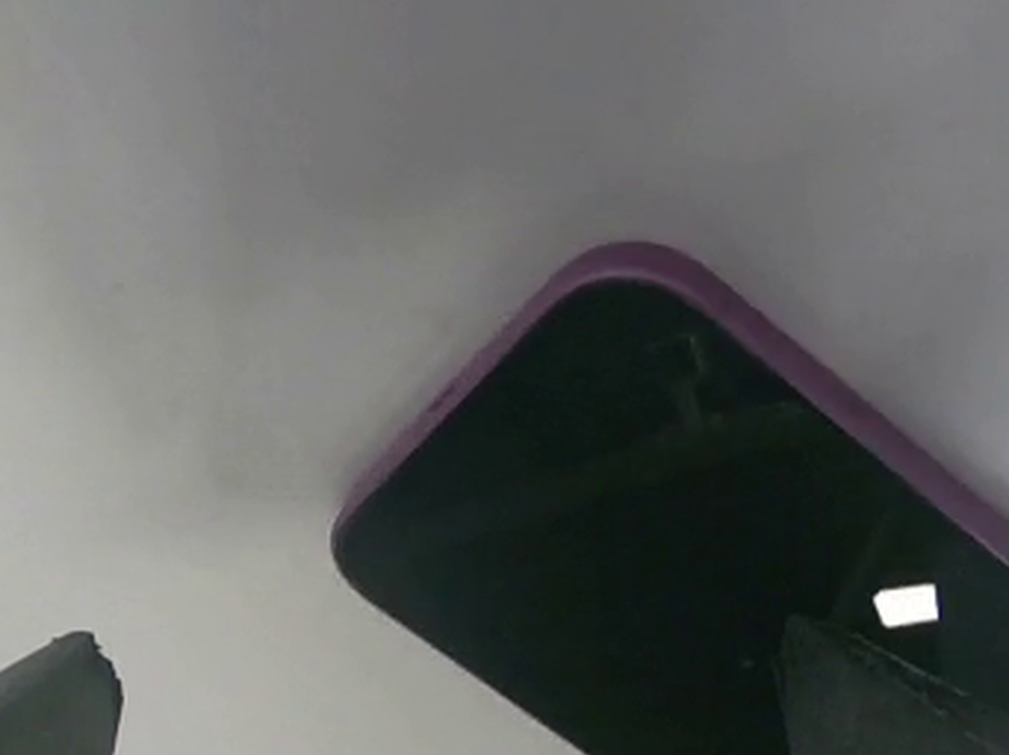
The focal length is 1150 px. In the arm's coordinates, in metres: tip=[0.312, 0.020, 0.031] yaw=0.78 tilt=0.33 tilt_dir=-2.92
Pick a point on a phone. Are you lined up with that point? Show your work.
Phone: at (641, 482)
Spot straight below the gripper: (489, 541)
Error right in the image ≈ 0.020 m
Error up in the image ≈ 0.015 m
Image right, in the arm's axes = (cos(yaw), sin(yaw)) = (cos(0.78), sin(0.78)) = (0.711, 0.703)
Image up, in the arm's axes = (-sin(yaw), cos(yaw)) = (-0.703, 0.711)
Move = error right × image right + error up × image up = 0.020 × (0.711, 0.703) + 0.015 × (-0.703, 0.711) = (0.004, 0.025) m
Target = tip + move = (0.312, 0.020) + (0.004, 0.025) = (0.316, 0.045) m
Distance to move = √(0.004² + 0.025²) = 0.025 m
Lined up (within 0.02 m)? 0.025 ≥ 0.02, so no
